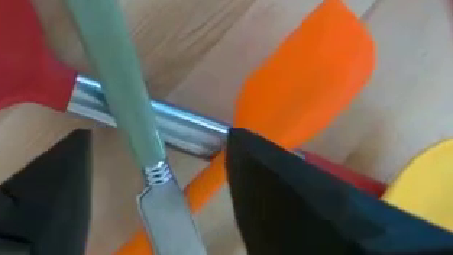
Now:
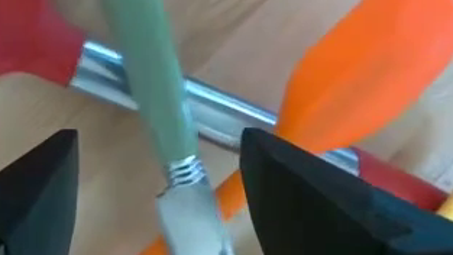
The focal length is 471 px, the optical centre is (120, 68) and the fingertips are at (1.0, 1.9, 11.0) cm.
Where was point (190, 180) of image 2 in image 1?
[161, 180]
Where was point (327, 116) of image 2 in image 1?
[274, 126]
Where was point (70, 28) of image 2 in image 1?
[64, 66]
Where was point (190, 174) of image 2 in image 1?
[161, 176]
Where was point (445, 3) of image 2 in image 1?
[357, 36]
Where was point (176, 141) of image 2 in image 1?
[148, 150]
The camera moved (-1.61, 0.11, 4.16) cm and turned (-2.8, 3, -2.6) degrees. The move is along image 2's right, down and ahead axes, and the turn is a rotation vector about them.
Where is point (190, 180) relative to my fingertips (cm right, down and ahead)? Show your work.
Match in image 1: (161, 180)
Lens distortion: small
Without the rotation = (161, 180) rotated by (2.8, -3, 2.6) degrees = (131, 157)
Parallax in x = 131 - 190 = -59 px
Pixels from centre = 131 - 120 = 11 px
Depth = (focal length * move right - pixels from centre * move ahead) / parallax = (471 * (-1.61) - 11 * 4.16) / (-59) = (-758.31 - 45.76) / (-59) = -804.07 / (-59) = 13.6 cm
Right of the camera = (x - centre x) * depth / focal length = (190 - 120) * 13.6 / 471 = 2.0 cm
Down from the camera = (y - centre y) * depth / focal length = (180 - 68) * 13.6 / 471 = 3.2 cm
From the fingertips = (right, down, depth) - fingertips = (2.0, 3.2, 13.6) - (1.0, 1.9, 11.0) = (1.0, 1.3, 2.6) cm
Would the fingertips close on that exact spot? no
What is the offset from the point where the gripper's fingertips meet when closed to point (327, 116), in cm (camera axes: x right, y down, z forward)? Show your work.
Match in image 1: (274, 126)
Lens distortion: small
Without the rotation = (274, 126) rotated by (2.8, -3, 2.6) degrees = (244, 108)
Parallax in x = 244 - 327 = -83 px
Pixels from centre = 244 - 120 = 124 px
Depth = (focal length * move right - pixels from centre * move ahead) / parallax = (471 * (-1.61) - 124 * 4.16) / (-83) = (-758.31 - 515.84) / (-83) = -1274.15 / (-83) = 15.4 cm
Right of the camera = (x - centre x) * depth / focal length = (327 - 120) * 15.4 / 471 = 6.8 cm
Down from the camera = (y - centre y) * depth / focal length = (116 - 68) * 15.4 / 471 = 1.6 cm
From the fingertips = (right, down, depth) - fingertips = (6.8, 1.6, 15.4) - (1.0, 1.9, 11.0) = (5.8, -0.3, 4.4) cm
Would the fingertips close on that exact spot? no
